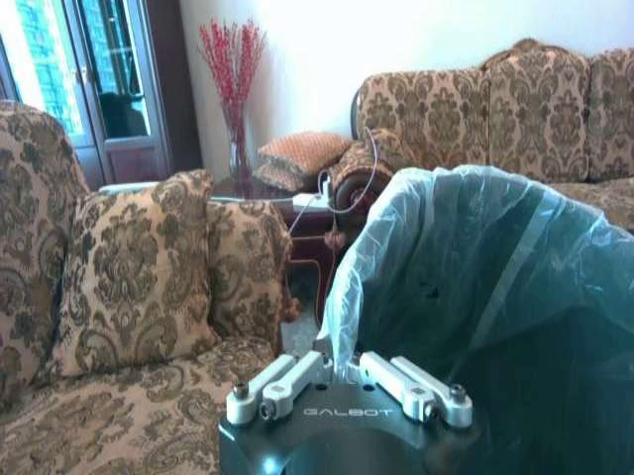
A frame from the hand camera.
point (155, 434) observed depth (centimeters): 62
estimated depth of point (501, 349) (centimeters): 26
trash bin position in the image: (495, 288)
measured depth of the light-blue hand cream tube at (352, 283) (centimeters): not in view
